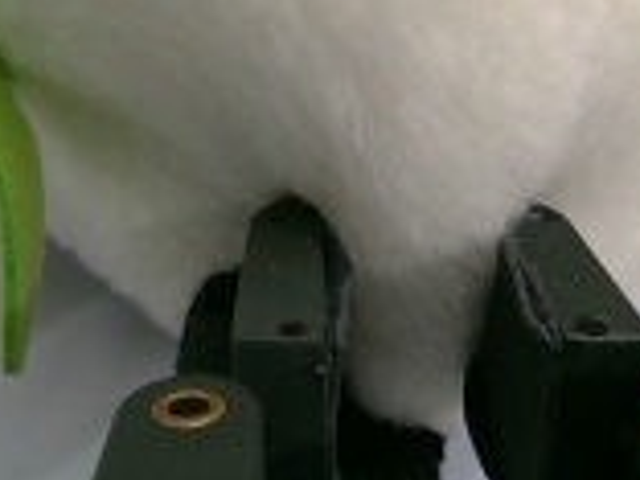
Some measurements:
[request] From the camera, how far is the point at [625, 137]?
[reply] 9.7 cm.
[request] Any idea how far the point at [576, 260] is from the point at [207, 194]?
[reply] 4.0 cm.
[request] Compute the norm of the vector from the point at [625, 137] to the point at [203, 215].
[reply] 4.7 cm.
